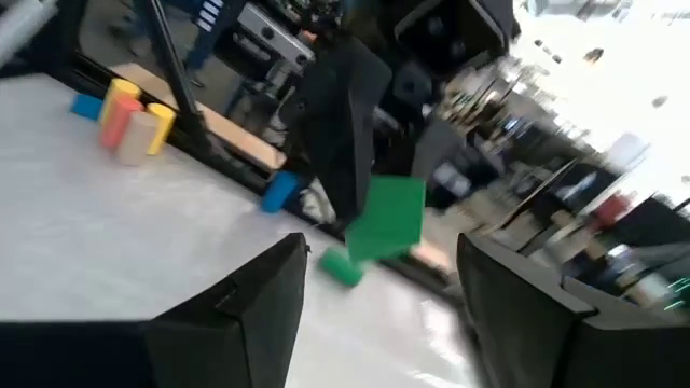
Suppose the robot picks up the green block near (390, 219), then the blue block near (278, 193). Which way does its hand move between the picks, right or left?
Left.
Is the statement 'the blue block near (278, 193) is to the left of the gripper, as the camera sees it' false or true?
True.
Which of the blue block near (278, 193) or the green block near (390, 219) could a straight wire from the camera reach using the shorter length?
The green block.
